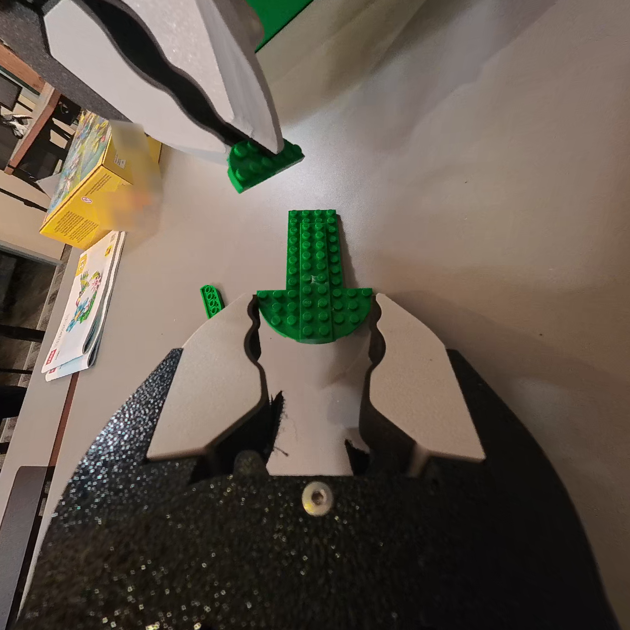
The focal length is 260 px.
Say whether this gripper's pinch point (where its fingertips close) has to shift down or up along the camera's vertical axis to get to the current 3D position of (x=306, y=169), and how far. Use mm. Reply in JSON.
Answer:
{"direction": "up", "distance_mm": 106}

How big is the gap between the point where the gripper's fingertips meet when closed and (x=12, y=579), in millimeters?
426

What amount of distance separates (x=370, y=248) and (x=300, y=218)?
0.054 m

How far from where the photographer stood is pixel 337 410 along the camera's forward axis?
0.461ft

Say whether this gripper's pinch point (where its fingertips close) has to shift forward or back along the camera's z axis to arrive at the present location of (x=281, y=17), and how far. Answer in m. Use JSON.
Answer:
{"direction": "forward", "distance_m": 0.149}

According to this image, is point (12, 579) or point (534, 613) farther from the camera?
point (12, 579)

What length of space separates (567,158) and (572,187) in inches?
0.61

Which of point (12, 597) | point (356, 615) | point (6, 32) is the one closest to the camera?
point (356, 615)

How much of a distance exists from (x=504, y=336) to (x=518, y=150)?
0.094 meters

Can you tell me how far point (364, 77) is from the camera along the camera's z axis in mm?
206

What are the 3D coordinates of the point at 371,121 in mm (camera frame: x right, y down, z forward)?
(40, -137, 188)

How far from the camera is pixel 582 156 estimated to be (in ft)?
0.378

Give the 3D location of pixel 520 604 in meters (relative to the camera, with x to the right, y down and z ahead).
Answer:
(0.030, 0.042, 0.038)

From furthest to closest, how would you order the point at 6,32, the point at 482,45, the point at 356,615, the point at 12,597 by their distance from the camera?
the point at 12,597 → the point at 482,45 → the point at 6,32 → the point at 356,615

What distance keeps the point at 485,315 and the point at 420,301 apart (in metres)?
0.029

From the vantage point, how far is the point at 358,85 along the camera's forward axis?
0.677 ft

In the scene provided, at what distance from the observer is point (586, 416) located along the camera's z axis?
92 mm

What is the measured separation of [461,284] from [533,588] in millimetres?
109

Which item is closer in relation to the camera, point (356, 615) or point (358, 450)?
point (356, 615)

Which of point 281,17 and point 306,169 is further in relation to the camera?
point 281,17

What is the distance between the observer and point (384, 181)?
167mm

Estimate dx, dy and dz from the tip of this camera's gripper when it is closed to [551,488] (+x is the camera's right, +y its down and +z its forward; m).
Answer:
(0.049, 0.045, -0.089)

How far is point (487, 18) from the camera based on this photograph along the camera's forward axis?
0.530ft

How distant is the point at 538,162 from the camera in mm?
123

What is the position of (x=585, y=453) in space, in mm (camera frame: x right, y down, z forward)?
(92, 47, 90)

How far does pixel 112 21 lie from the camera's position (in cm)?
9.4

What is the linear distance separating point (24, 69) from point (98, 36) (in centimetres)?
379.2
